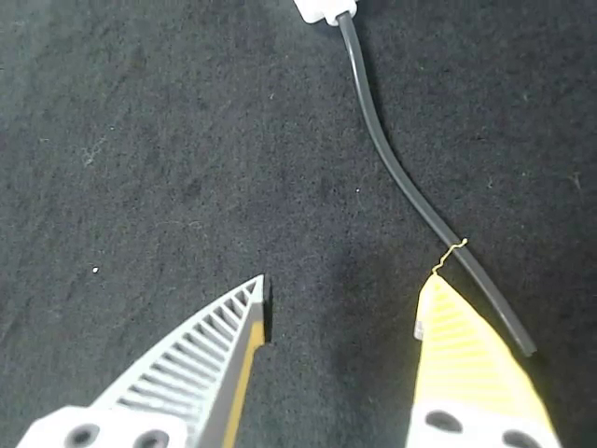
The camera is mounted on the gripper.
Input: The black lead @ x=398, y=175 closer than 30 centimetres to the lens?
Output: yes
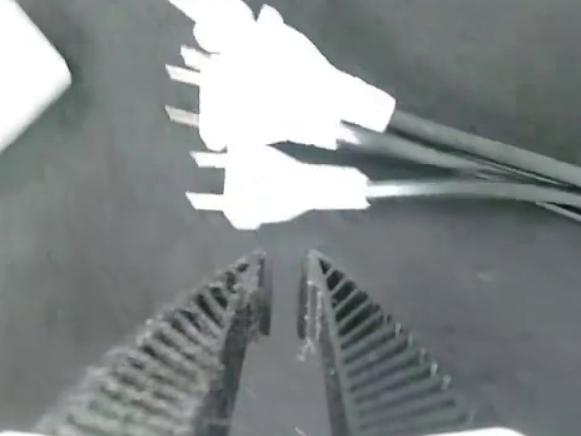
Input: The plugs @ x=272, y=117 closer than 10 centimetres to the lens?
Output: no
